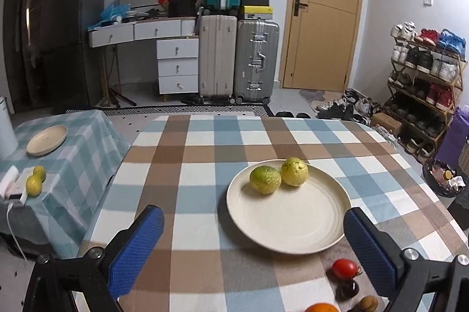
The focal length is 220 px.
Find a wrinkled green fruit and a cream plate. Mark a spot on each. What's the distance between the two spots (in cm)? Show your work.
Wrinkled green fruit: pixel (263, 177), depth: about 33.1 cm
Cream plate: pixel (301, 219), depth: about 31.5 cm
Difference in the image plane: about 8.8 cm
Depth difference = 33.1 - 31.5 = 1.6 cm
Total distance = sqrt(difference in the image plane^2 + depth difference^2) = sqrt(8.8^2 + 1.6^2) = 8.9 cm
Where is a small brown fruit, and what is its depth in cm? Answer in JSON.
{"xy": [369, 304], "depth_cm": 17.4}
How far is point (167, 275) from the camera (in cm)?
21.8
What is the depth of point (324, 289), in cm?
21.7
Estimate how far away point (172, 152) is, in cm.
44.0
